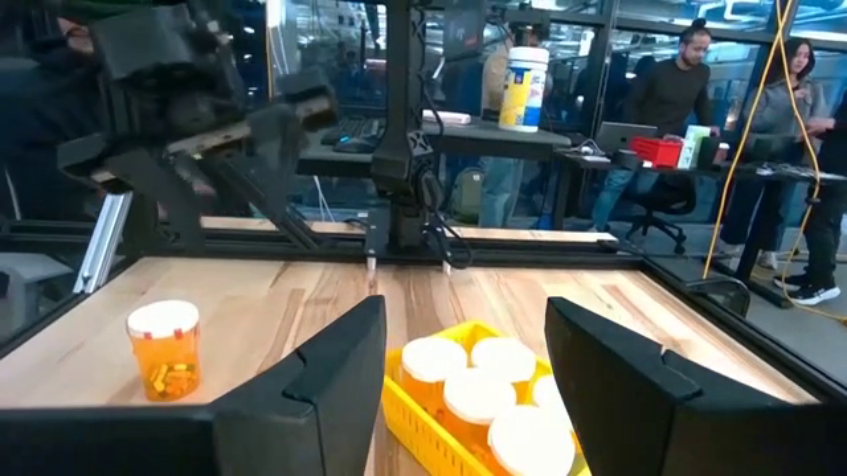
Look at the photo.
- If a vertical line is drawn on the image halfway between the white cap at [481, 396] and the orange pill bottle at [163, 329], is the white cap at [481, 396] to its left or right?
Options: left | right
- right
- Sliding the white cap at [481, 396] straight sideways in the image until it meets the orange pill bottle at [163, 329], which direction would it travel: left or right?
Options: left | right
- left
